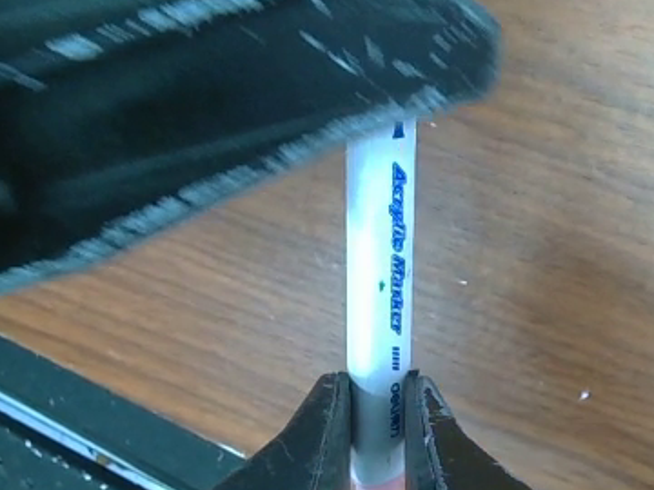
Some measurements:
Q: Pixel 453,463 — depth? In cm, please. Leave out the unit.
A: 9.3
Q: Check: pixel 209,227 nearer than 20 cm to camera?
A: No
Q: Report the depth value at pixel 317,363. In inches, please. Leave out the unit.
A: 9.4
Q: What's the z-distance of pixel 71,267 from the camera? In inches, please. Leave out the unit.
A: 3.5
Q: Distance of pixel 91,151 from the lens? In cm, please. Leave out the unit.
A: 9.1
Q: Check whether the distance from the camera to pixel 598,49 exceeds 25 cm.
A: No
